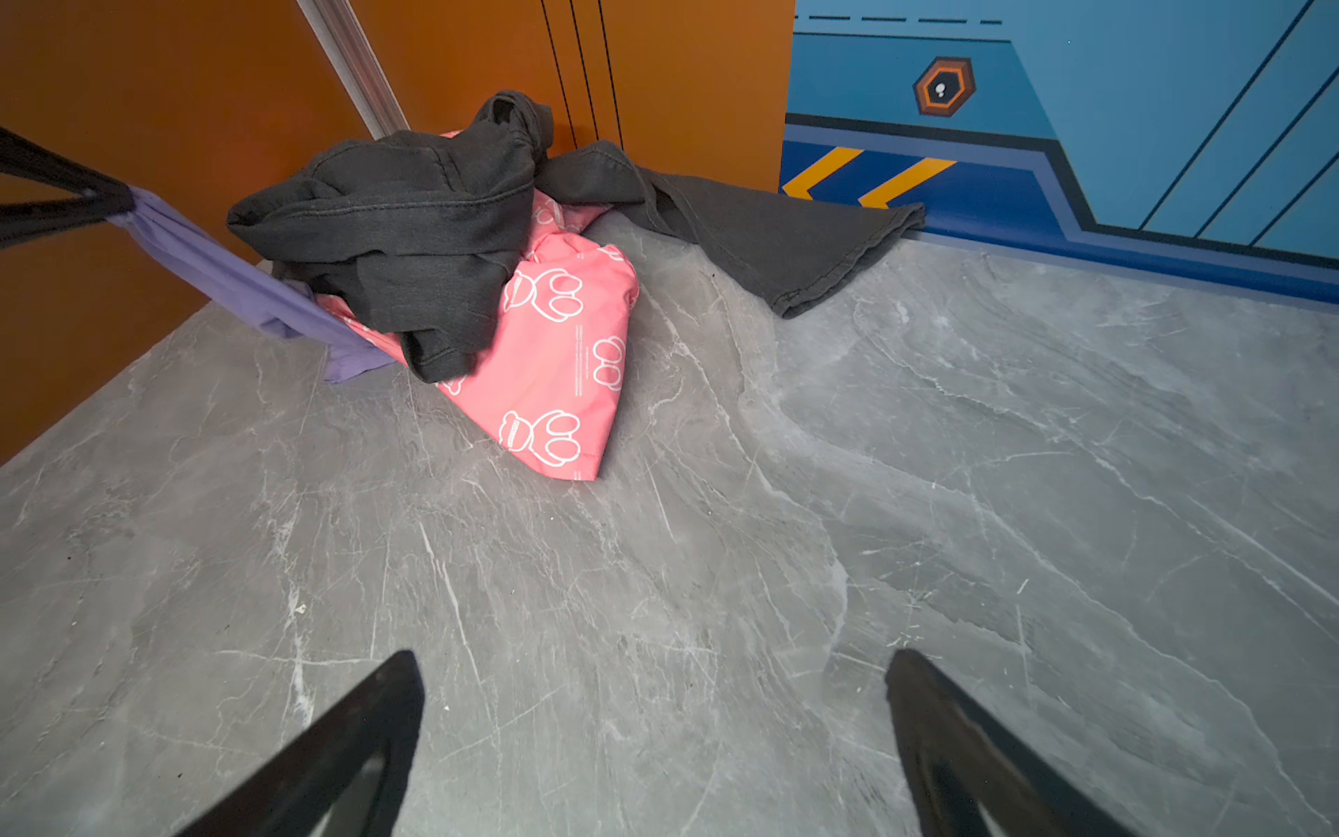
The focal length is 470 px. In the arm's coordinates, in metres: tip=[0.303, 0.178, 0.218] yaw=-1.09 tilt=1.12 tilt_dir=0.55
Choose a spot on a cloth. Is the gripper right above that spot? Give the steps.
Cloth: pixel (234, 283)
Where the gripper would land: (701, 742)
Error right in the picture ≈ -0.313 m
Error up in the picture ≈ 0.254 m
Picture right, in the arm's axes = (cos(yaw), sin(yaw)) = (cos(-1.09), sin(-1.09)) = (0.462, -0.887)
Picture up, in the arm's axes = (-sin(yaw), cos(yaw)) = (0.887, 0.462)
Move = error right × picture right + error up × picture up = -0.313 × (0.462, -0.887) + 0.254 × (0.887, 0.462) = (0.081, 0.395) m
Goal = tip + move = (0.303, 0.178) + (0.081, 0.395) = (0.384, 0.573) m
Length of the move = √(0.081² + 0.395²) = 0.403 m
Lined up (within 0.02 m)? 0.403 ≥ 0.02, so no
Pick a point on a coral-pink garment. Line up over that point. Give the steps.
Coral-pink garment: pixel (541, 388)
Where the gripper would land: (701, 742)
Error right in the picture ≈ -0.106 m
Error up in the picture ≈ 0.210 m
Picture right, in the arm's axes = (cos(yaw), sin(yaw)) = (cos(-1.09), sin(-1.09)) = (0.462, -0.887)
Picture up, in the arm's axes = (-sin(yaw), cos(yaw)) = (0.887, 0.462)
Move = error right × picture right + error up × picture up = -0.106 × (0.462, -0.887) + 0.210 × (0.887, 0.462) = (0.137, 0.191) m
Goal = tip + move = (0.303, 0.178) + (0.137, 0.191) = (0.440, 0.369) m
Length of the move = √(0.137² + 0.191²) = 0.235 m
Lined up to begin with (within 0.02 m)? 0.235 ≥ 0.02, so no
